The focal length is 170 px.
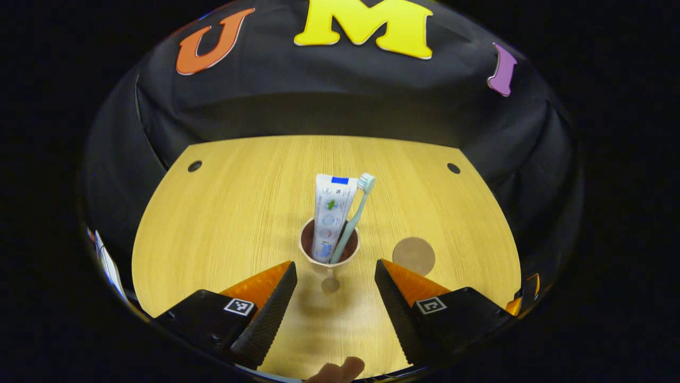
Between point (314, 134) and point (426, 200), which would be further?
point (314, 134)

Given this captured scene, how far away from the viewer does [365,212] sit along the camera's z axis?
1.036 feet

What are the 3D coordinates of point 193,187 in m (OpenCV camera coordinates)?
(-0.373, -0.026, 0.319)

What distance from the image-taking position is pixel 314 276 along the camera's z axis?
0.233 meters

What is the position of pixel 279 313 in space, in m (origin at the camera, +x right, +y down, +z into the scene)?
(-0.041, 0.093, 0.087)

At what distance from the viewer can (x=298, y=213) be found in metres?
0.308

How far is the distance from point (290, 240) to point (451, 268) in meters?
0.307

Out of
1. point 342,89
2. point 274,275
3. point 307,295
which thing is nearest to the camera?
point 274,275

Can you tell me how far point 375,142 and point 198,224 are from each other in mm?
513

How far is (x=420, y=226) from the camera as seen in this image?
303mm

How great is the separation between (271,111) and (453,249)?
1.859 feet

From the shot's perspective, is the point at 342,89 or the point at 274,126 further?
the point at 274,126

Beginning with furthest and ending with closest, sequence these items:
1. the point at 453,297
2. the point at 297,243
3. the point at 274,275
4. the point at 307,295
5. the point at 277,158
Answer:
the point at 277,158 → the point at 297,243 → the point at 307,295 → the point at 274,275 → the point at 453,297

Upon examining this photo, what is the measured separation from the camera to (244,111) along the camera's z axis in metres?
0.363

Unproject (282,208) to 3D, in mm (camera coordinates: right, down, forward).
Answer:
(-105, 27, 310)

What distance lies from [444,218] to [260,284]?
1.190ft

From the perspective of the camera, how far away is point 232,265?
22.4 cm

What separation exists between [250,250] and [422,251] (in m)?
0.302

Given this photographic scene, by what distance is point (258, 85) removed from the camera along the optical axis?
1.001 feet

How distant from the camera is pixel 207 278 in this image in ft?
0.642

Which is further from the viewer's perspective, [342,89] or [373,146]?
[373,146]

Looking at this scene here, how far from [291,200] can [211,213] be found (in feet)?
0.596

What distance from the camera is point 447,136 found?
1.460 feet
